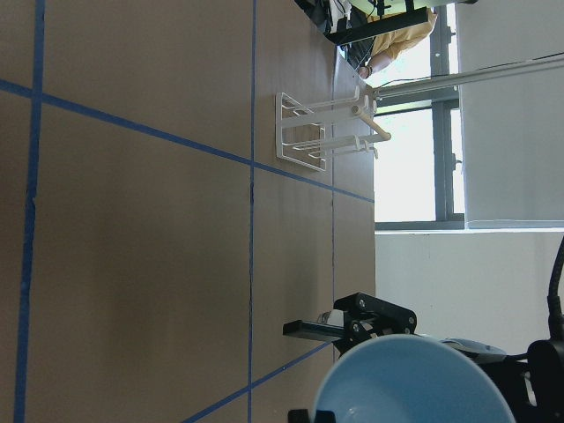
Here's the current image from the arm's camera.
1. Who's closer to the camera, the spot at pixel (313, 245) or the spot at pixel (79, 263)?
the spot at pixel (79, 263)
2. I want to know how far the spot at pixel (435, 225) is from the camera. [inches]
105.8 in
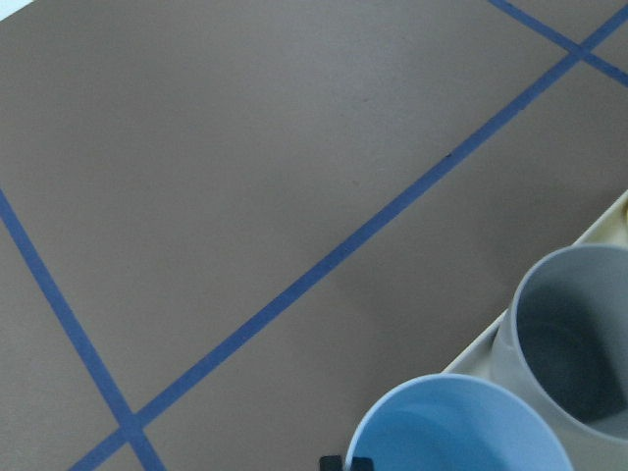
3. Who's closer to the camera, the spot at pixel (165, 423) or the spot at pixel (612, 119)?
the spot at pixel (165, 423)
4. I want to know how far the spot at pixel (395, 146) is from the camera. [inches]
13.1 in
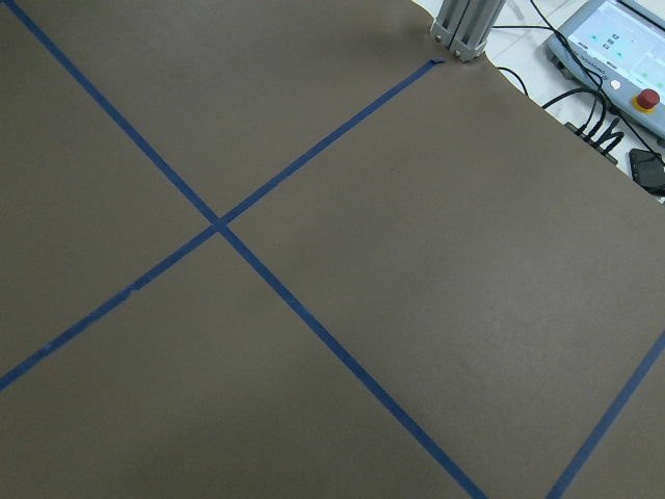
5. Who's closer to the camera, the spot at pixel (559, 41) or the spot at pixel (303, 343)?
the spot at pixel (303, 343)
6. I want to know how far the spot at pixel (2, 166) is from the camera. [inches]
19.0 in
